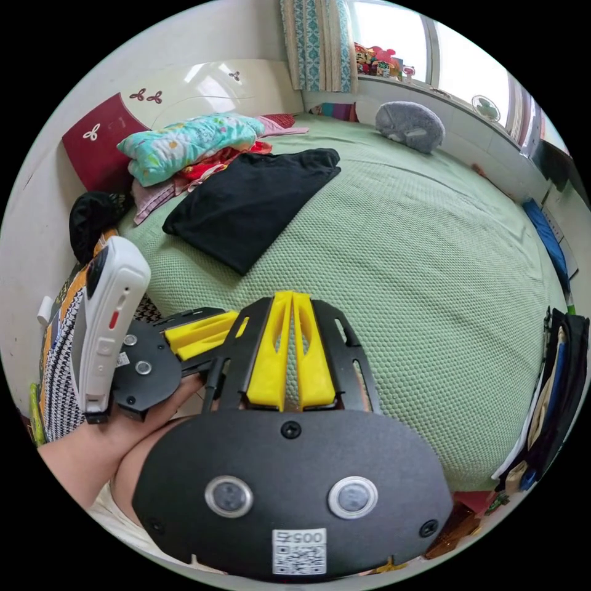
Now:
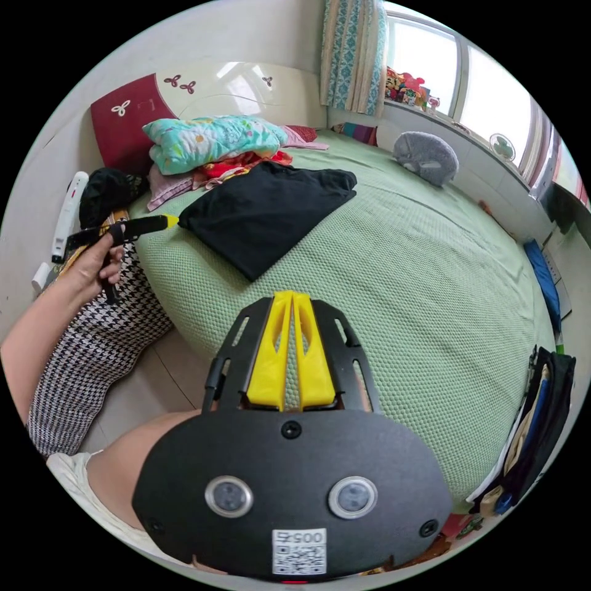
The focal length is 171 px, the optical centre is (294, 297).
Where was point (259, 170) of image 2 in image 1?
[238, 163]
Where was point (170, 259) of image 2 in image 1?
[162, 267]
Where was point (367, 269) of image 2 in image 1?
[362, 245]
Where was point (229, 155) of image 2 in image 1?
[207, 154]
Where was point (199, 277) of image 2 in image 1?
[191, 280]
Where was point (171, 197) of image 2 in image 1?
[156, 207]
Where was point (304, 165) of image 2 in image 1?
[284, 151]
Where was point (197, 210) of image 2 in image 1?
[181, 214]
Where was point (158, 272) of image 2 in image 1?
[152, 282]
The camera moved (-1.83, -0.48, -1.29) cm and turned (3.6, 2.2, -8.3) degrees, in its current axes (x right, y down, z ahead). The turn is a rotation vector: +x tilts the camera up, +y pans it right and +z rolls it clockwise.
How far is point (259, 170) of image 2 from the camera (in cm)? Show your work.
Match in image 1: (238, 163)
Lens distortion: too large to triangulate
Depth by eye ≈ 41.2 cm
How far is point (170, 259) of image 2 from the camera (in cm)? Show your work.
Match in image 1: (162, 267)
Lens distortion: too large to triangulate
Depth by eye ≈ 31.1 cm
